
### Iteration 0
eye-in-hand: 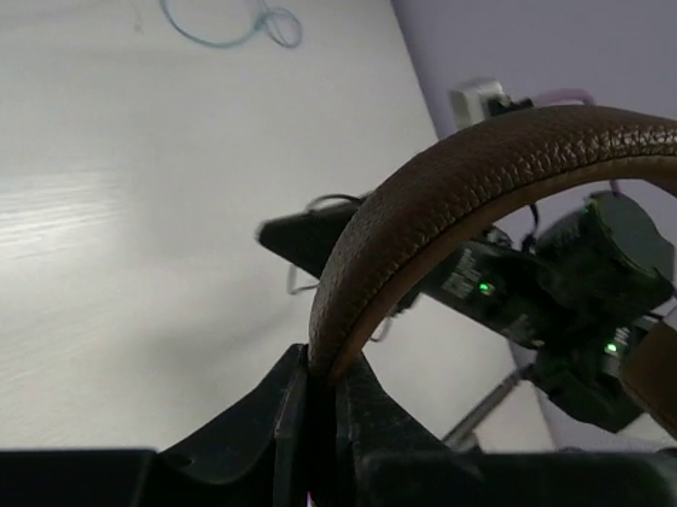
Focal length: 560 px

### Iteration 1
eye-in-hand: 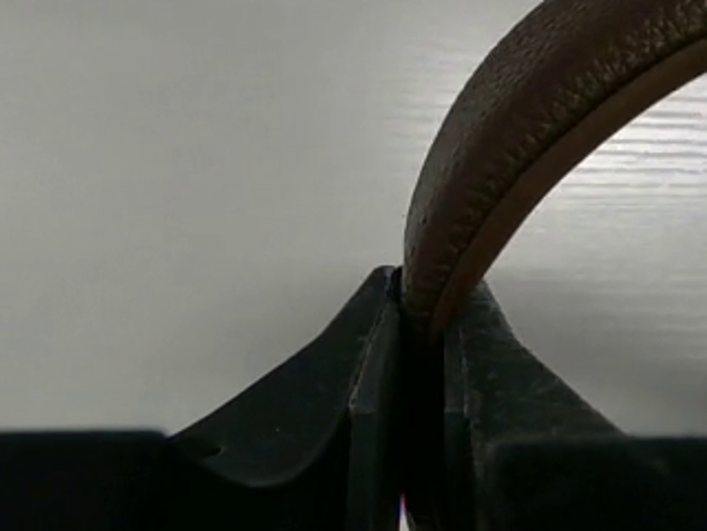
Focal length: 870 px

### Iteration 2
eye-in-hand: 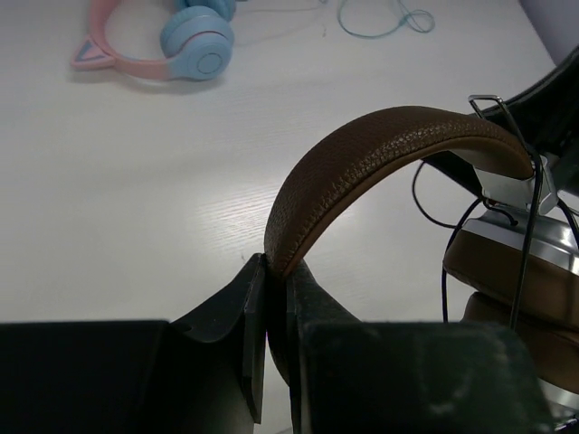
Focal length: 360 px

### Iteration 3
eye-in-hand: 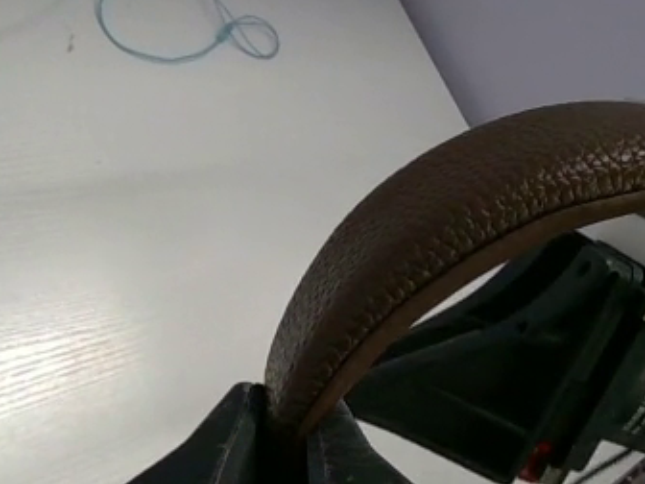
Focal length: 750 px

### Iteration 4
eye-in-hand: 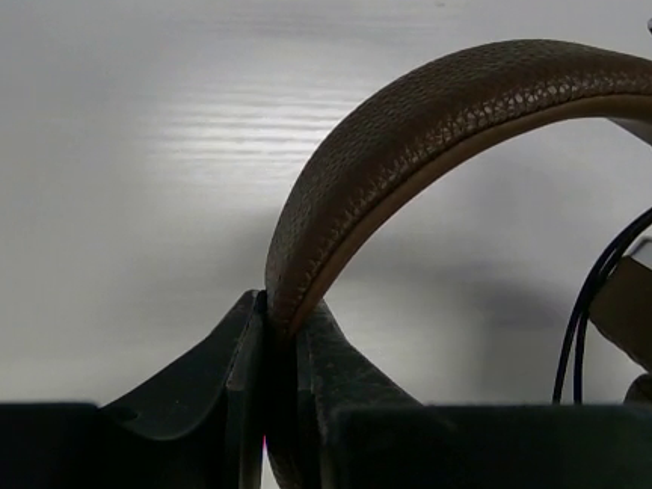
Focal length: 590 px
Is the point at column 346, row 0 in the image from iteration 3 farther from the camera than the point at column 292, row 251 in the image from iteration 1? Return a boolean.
true
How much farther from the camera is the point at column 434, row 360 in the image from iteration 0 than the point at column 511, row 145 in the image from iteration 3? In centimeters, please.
57.5
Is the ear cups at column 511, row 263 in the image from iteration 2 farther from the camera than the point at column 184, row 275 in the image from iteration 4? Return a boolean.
false
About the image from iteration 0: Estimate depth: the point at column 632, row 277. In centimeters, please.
30.7
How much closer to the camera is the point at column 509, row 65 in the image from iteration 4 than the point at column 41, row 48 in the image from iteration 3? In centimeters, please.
45.4
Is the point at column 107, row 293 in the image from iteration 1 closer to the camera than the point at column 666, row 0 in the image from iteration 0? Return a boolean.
true
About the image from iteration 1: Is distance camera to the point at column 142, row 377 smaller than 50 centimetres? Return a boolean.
true
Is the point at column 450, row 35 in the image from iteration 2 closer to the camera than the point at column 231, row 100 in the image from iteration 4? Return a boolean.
false
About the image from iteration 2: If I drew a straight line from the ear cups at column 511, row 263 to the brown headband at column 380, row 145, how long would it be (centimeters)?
11.1
